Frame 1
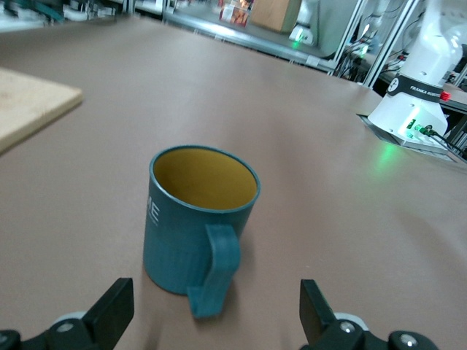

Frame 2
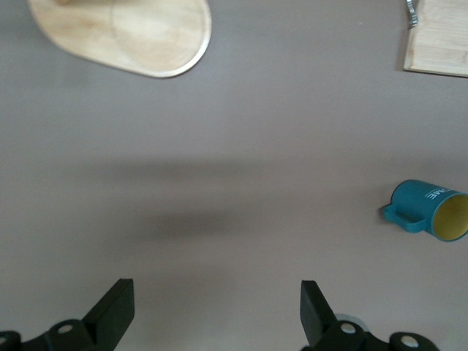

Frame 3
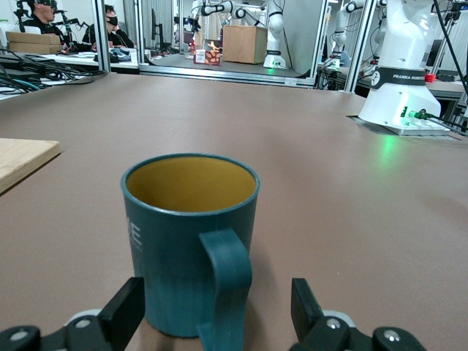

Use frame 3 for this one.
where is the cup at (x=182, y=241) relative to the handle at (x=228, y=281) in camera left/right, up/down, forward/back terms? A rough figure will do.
23mm to the left, 15mm up, 12mm forward
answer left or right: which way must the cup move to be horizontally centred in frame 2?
left
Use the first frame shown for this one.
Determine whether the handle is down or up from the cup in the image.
down
